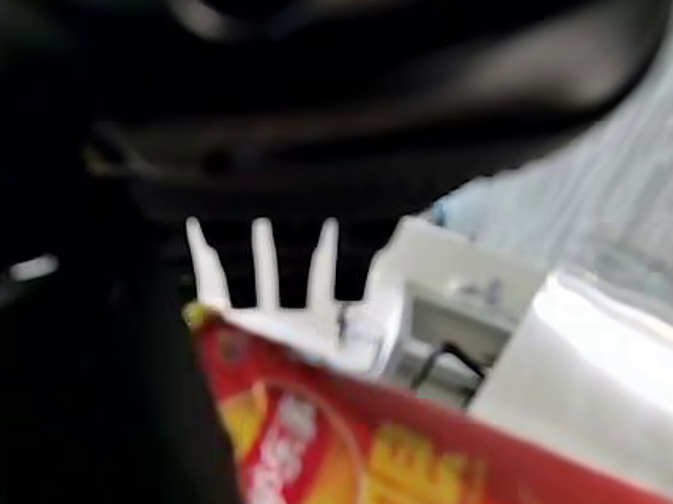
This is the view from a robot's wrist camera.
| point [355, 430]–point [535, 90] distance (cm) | 10.3 |
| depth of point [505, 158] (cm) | 7.3 |
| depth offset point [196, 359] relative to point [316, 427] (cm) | -7.6 |
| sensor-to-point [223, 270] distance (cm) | 13.6 |
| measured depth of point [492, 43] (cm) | 6.2 |
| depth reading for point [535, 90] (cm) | 6.5 |
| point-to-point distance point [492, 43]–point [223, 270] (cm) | 9.5 |
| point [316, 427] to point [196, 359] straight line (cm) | 8.5 |
